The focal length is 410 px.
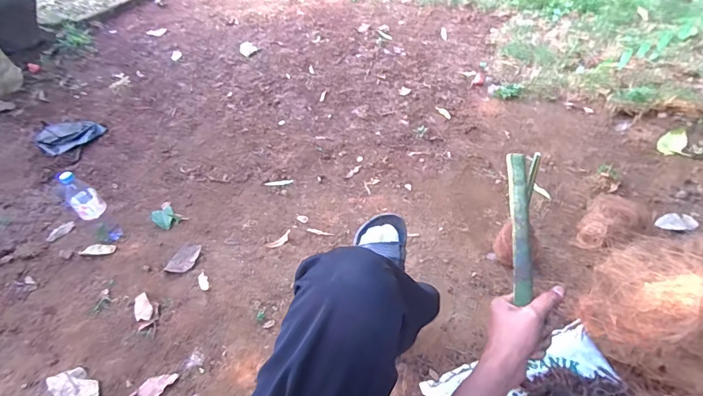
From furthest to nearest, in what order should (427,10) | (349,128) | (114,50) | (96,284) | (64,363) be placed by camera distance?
(427,10), (114,50), (349,128), (96,284), (64,363)

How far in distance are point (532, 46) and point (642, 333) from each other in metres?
1.502

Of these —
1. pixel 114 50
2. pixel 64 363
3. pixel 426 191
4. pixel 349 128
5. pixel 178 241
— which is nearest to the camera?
pixel 64 363

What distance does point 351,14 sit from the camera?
90.18 inches

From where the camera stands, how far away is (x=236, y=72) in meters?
1.823

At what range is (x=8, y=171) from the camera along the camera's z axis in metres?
1.324

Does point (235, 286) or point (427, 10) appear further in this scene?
point (427, 10)

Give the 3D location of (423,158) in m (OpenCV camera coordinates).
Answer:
(0.228, -0.124, 1.337)

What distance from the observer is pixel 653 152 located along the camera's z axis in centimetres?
127.9

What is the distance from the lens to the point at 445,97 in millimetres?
1618

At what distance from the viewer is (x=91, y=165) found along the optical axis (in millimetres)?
1358

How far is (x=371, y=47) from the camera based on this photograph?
1.961 metres

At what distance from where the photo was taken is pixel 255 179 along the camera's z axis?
1.282 metres

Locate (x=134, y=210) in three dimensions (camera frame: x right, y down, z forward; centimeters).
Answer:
(-65.7, 3.7, 118.5)

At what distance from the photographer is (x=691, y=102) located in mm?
1418

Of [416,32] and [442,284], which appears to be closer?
[442,284]

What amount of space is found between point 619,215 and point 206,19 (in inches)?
86.90

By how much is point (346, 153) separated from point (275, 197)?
0.304 m

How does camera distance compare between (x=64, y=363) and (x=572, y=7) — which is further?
(x=572, y=7)

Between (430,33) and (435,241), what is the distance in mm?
1378

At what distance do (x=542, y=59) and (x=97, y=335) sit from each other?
1.849 m

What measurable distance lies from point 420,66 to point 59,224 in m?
1.480

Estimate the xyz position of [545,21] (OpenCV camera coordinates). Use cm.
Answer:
(90.1, -82.3, 200.4)
